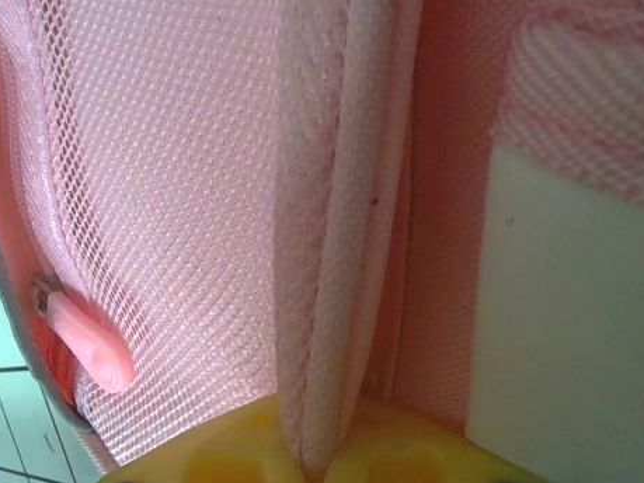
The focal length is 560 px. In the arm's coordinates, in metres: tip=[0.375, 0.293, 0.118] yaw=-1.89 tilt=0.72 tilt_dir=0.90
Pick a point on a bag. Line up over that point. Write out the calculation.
Bag: pixel (322, 142)
Going straight down, the gripper lands at: (313, 424)
Offset right in the picture ≈ 0.012 m
Offset up in the picture ≈ 0.049 m
Picture right, in the arm's axes = (cos(yaw), sin(yaw)) = (cos(-1.89), sin(-1.89)) = (-0.314, -0.949)
Picture up, in the arm's axes = (-sin(yaw), cos(yaw)) = (0.949, -0.314)
Move = offset right * picture right + offset up * picture up = 0.012 * (-0.314, -0.949) + 0.049 * (0.949, -0.314) = (0.043, -0.027) m
Goal = tip + move = (0.375, 0.293) + (0.043, -0.027) = (0.418, 0.266) m
Length of the move = sqrt(0.043^2 + (-0.027)^2) = 0.051 m
Already lined up (within 0.02 m)? 0.051 >= 0.02, so no
